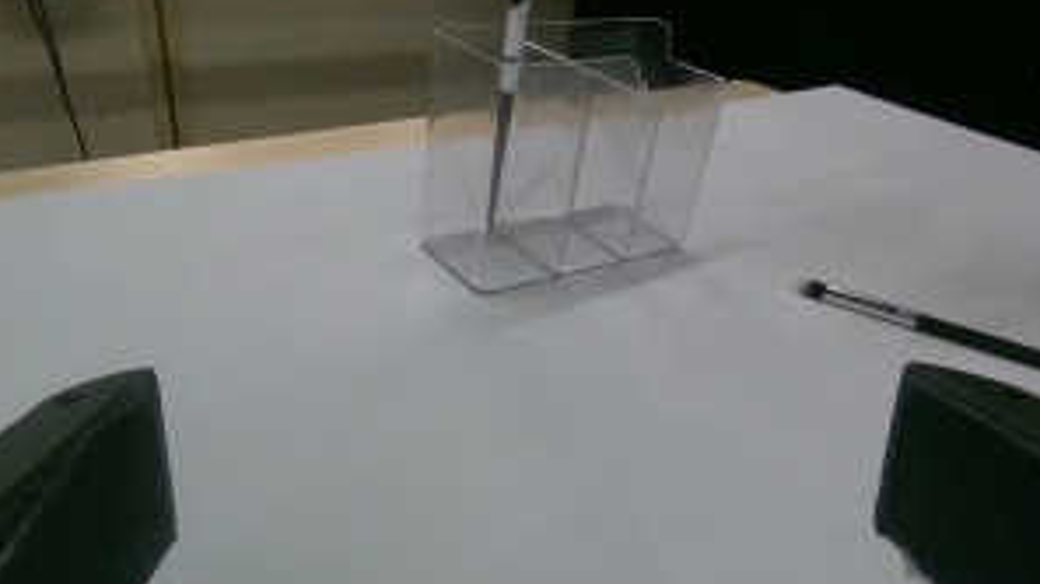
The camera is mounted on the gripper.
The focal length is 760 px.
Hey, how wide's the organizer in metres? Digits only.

0.132

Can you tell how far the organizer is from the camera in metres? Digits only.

0.315

